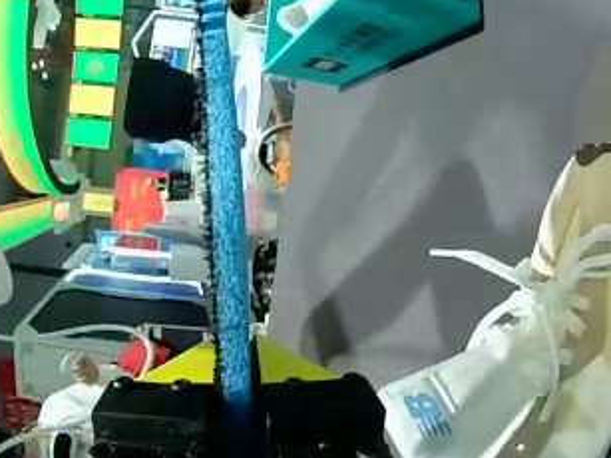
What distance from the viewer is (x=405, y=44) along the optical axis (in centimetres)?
45.0

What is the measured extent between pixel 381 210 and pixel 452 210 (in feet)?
0.485

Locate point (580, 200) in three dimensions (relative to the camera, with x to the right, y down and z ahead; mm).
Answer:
(157, -11, 202)

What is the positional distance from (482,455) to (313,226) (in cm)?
61.7

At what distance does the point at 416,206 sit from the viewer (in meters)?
0.470

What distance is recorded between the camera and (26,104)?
19.165 feet

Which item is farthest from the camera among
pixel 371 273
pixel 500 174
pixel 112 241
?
pixel 112 241

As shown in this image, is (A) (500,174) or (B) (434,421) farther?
(A) (500,174)

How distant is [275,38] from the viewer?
25.02 inches

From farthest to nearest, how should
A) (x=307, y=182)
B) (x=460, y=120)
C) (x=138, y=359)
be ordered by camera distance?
(x=138, y=359)
(x=307, y=182)
(x=460, y=120)

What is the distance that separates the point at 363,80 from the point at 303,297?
408 millimetres

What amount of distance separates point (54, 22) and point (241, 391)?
27.006 ft

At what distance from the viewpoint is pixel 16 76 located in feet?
18.323

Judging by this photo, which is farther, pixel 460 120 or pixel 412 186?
pixel 412 186

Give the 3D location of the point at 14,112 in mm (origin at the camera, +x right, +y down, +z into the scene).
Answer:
(-4995, -1963, 5845)

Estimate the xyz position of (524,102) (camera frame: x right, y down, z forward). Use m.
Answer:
(0.190, -0.100, 0.313)

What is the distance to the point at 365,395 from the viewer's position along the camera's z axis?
0.295ft

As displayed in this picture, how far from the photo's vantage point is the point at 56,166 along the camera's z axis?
6.835 meters

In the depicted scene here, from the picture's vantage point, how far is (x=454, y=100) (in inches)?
16.04

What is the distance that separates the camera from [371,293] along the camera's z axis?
1.818 ft

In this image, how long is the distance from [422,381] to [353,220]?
448 millimetres

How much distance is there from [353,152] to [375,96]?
0.099m
